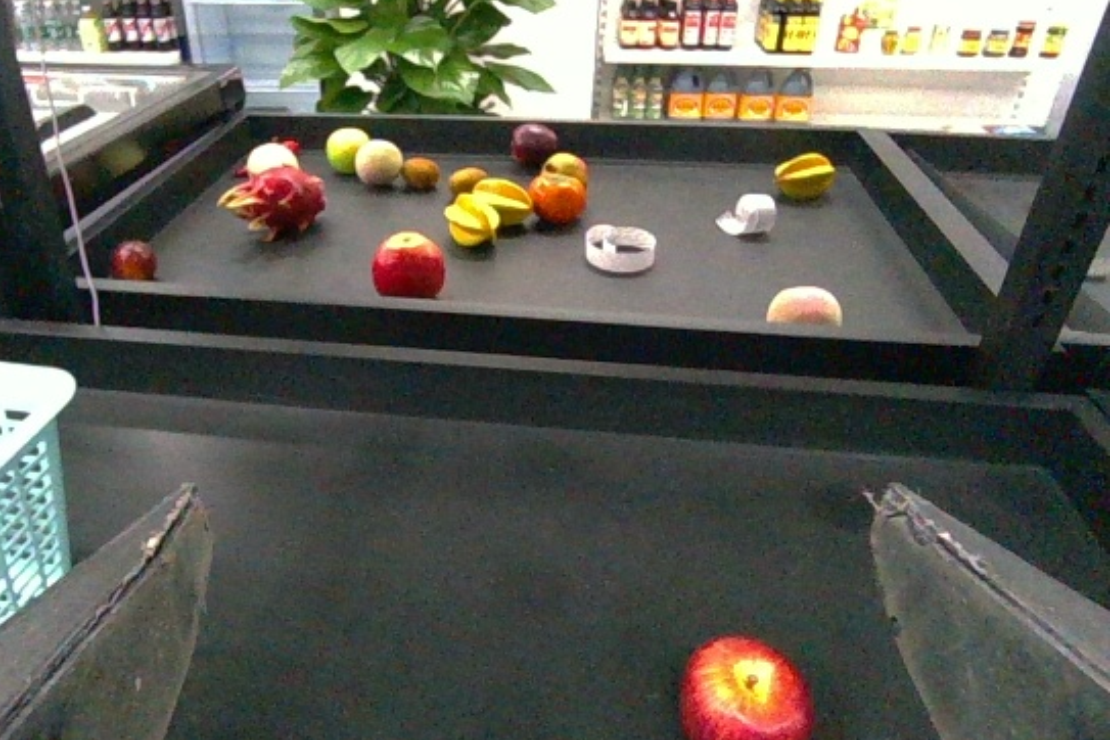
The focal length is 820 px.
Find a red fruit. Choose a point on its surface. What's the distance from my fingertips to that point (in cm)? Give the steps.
Where the fingertips would meet: at (520, 505), depth ≈ 10.0 cm
Red fruit: at (745, 706), depth ≈ 50.6 cm
Forward = object depth - fingertip depth = 50.6 - 10.0 = 40.6 cm
Right of the fingertips ≈ 17.2 cm
Down from the fingertips ≈ 21.8 cm
Distance = √(forward² + right² + down²) = √(40.6² + 17.2² + 21.8²) = 49.2 cm
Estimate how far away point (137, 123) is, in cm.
127.2
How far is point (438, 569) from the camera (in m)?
0.674
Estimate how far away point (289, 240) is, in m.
1.230
